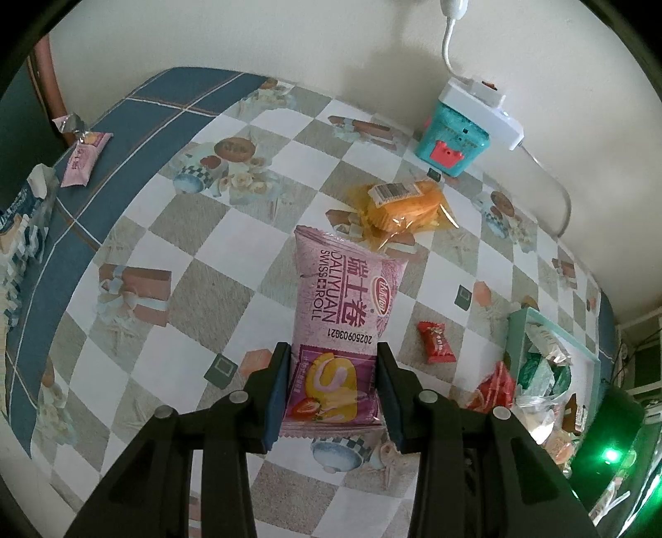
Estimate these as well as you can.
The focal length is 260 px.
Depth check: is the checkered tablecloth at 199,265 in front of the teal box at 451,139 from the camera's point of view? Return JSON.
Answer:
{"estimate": true}
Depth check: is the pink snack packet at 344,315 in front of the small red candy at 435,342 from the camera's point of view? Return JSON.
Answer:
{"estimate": true}
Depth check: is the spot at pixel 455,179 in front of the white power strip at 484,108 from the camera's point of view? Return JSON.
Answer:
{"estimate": false}
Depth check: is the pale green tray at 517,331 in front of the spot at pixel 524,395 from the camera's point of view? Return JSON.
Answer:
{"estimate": false}
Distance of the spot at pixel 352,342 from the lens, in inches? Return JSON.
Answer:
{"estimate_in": 4.2}
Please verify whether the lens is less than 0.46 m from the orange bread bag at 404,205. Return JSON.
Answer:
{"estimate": true}
